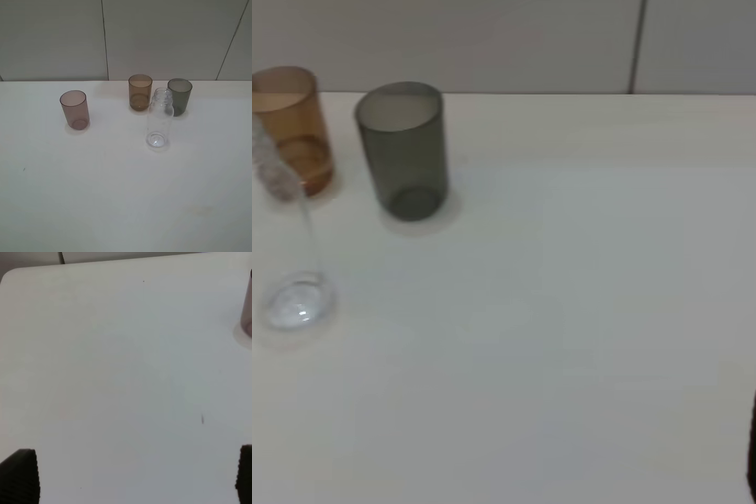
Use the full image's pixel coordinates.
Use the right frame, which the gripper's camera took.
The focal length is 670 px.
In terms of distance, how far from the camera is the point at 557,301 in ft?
1.580

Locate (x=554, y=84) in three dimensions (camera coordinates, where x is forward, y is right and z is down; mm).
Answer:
(684, 51, -171)

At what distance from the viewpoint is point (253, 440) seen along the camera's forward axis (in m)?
0.412

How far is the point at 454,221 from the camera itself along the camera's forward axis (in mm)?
546

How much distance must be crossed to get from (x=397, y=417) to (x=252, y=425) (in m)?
0.092

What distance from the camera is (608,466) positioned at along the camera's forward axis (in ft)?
1.296

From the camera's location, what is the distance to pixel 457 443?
1.335ft

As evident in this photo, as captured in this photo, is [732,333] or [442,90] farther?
[442,90]

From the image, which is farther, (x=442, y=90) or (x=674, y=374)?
(x=442, y=90)

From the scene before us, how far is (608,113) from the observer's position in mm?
653

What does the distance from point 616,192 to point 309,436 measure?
31.0 centimetres

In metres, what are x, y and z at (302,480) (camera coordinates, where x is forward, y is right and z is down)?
(0.393, -0.119, 0.135)

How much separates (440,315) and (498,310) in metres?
0.042

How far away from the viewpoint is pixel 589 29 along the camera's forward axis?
63.8 cm

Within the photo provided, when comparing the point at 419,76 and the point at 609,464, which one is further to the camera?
the point at 419,76

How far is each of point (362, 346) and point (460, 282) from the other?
0.087 metres

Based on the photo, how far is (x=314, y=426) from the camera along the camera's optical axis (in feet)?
1.368

